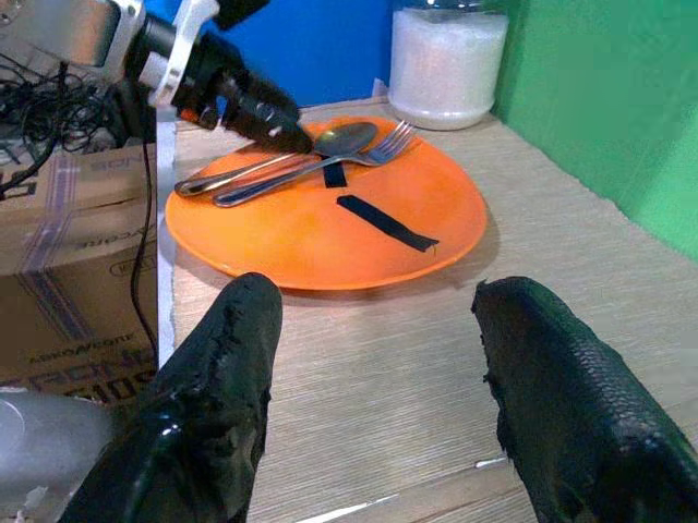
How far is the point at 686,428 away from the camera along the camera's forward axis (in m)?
0.213

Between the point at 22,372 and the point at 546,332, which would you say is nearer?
the point at 546,332

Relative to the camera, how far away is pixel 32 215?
2.424 feet

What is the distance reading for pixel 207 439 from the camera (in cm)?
6.1

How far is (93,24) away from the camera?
0.870 feet

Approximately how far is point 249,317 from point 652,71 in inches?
13.49

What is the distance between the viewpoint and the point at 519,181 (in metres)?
0.382

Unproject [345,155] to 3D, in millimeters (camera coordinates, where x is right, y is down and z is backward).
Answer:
(-2, -91, -387)

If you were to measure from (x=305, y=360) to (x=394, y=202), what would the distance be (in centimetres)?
15.8

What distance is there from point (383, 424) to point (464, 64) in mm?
346

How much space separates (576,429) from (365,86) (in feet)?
1.675

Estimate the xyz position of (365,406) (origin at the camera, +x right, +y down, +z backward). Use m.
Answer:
(0.009, 0.075, -0.224)

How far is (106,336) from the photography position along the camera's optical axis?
2.430 feet

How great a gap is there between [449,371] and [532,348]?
0.563 feet

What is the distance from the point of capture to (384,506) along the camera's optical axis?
190 mm

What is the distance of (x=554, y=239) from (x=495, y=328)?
26.1 centimetres

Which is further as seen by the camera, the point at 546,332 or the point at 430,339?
the point at 430,339

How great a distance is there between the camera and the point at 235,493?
0.066 meters

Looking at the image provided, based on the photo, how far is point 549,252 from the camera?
0.311 meters

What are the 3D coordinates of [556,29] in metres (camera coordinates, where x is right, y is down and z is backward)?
(0.181, -0.199, -0.378)

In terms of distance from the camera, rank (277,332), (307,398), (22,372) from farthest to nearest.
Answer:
1. (22,372)
2. (307,398)
3. (277,332)

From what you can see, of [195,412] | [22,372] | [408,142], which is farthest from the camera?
[22,372]

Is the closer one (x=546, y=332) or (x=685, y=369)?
(x=546, y=332)
